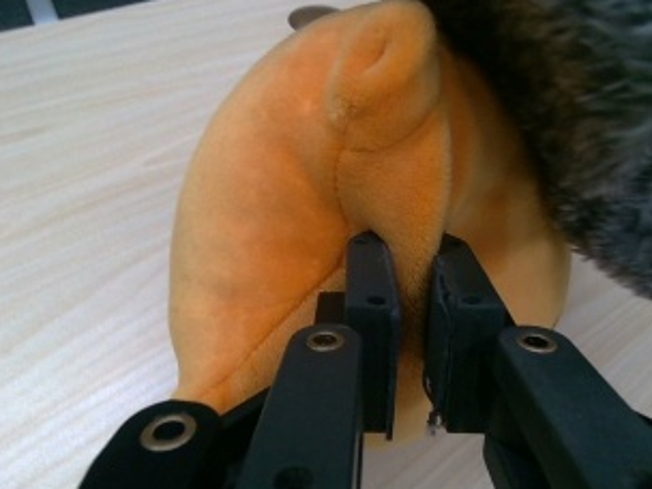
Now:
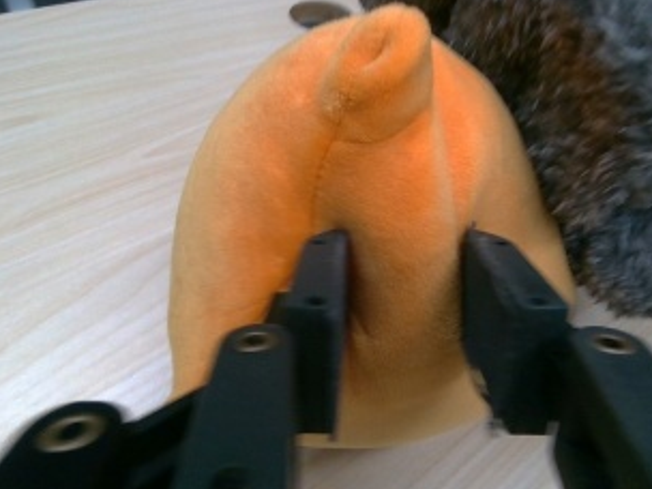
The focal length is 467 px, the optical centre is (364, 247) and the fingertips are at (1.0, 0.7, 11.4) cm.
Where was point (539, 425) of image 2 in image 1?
[479, 424]
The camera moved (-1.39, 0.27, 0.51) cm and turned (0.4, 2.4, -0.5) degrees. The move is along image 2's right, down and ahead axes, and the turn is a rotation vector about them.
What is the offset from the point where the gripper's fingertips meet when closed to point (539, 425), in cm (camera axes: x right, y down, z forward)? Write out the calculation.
In image 1: (479, 424)
Lens distortion: small
Corrected for the turn = (479, 424) rotated by (-0.4, -2.4, 0.5) degrees = (457, 427)
Disparity in x = 457 − 539 = -82 px
Pixels from centre = 457 − 364 = 93 px
Depth = (focal length × move right − pixels from centre × move ahead) / disparity = (467 × (-1.39) − 93 × 0.51) / (-82) = (-649.13 − 47.43) / (-82) = -696.56 / (-82) = 8.5 cm
Right of the camera = (x − centre x) × depth / focal length = (539 − 364) × 8.5 / 467 = 3.2 cm
Down from the camera = (y − centre y) × depth / focal length = (425 − 247) × 8.5 / 467 = 3.2 cm
Offset = (right, down, depth) − fingertips = (3.2, 3.2, 8.5) − (1.0, 0.7, 11.4) = (2.2, 2.5, -2.9) cm
Is that point where the fingertips would close? maybe
